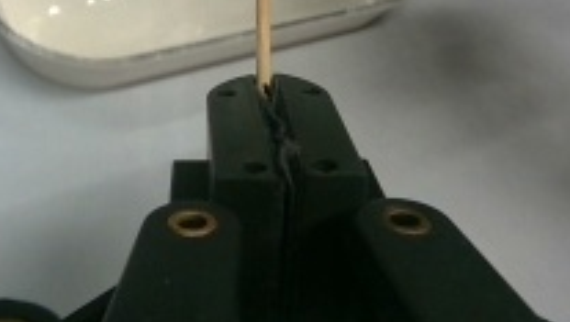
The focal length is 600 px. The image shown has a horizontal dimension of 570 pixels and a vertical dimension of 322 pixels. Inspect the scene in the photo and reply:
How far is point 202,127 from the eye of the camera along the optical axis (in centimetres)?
17.0

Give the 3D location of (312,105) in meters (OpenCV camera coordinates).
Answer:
(0.004, -0.009, 0.096)

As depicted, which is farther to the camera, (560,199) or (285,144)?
(560,199)

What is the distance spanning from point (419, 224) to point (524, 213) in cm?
12.9

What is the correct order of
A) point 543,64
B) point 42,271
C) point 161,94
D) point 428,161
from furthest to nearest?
point 543,64 → point 428,161 → point 161,94 → point 42,271

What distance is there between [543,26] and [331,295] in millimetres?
213

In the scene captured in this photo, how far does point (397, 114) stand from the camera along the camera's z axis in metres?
0.200

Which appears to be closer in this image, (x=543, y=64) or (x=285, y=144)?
(x=285, y=144)

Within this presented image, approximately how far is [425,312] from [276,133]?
0.128 ft

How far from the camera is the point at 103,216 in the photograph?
145mm

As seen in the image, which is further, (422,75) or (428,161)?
(422,75)

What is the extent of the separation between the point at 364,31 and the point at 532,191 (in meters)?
0.076

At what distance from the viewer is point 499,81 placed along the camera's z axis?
226 millimetres

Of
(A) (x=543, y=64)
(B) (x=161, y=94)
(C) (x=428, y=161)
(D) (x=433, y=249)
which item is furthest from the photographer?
(A) (x=543, y=64)

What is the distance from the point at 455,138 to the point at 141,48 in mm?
105

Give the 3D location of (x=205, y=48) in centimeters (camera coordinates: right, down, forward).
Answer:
(-2.3, -3.2, 16.6)

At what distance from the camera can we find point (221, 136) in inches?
3.48

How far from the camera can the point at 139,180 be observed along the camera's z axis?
0.153m

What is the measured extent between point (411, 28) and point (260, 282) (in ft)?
0.549

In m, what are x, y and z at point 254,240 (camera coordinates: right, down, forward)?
(-0.004, 0.010, 0.080)

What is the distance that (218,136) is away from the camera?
8.8 centimetres

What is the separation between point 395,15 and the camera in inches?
9.02

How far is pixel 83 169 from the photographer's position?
15.0 centimetres
